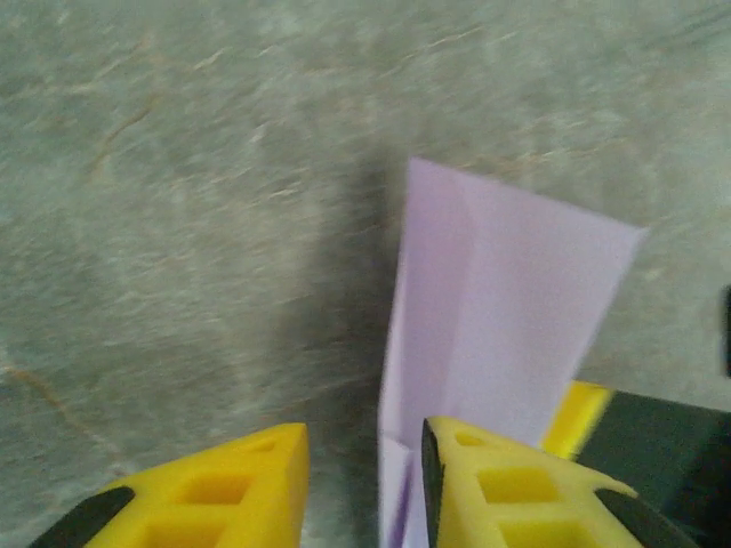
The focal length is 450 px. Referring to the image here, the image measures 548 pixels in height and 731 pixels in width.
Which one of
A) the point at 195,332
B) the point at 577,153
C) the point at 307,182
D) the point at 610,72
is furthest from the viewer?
the point at 610,72

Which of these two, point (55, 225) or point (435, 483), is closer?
point (435, 483)

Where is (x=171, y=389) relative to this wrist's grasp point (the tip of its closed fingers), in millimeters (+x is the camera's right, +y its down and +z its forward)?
(-53, -3, 30)

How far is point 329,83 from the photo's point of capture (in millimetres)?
158

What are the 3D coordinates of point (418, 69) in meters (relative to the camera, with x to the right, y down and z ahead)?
(0.024, -0.085, 0.183)

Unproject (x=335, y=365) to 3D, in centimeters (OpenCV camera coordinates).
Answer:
(-0.9, 3.1, 15.5)

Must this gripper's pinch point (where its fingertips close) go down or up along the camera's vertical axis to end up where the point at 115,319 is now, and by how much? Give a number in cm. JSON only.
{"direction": "up", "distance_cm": 2.3}

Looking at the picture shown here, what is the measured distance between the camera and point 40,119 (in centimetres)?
10.9

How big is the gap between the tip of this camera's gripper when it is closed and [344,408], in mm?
64

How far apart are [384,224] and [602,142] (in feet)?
0.596

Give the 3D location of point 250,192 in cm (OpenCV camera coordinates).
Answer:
(-3.4, -2.6, 13.9)

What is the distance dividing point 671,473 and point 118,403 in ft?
0.567

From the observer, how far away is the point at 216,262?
13.2 cm

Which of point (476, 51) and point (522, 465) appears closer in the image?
point (522, 465)

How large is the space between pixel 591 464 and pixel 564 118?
181mm

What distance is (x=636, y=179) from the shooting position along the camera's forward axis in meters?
0.296

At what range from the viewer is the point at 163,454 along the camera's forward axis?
122mm

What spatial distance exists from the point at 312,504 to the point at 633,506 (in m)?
0.113

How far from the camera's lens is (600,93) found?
27.2cm

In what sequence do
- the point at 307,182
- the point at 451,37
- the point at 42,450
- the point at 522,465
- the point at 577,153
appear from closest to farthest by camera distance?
the point at 522,465, the point at 42,450, the point at 307,182, the point at 451,37, the point at 577,153

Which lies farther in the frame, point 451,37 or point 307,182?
point 451,37

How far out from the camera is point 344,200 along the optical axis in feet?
0.524

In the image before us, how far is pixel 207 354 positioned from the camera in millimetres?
130

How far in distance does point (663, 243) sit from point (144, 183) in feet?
1.105

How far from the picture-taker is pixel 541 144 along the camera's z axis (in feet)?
0.763

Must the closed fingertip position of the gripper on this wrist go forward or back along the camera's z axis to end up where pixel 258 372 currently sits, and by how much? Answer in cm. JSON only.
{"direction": "forward", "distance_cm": 4.5}

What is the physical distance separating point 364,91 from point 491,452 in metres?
0.136
